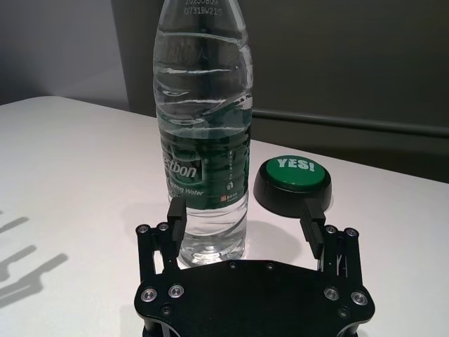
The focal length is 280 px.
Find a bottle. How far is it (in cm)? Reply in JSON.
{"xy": [201, 60], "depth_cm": 14.4}
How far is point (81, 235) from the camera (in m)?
0.272
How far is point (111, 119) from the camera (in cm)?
54.0
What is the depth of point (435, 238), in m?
0.269
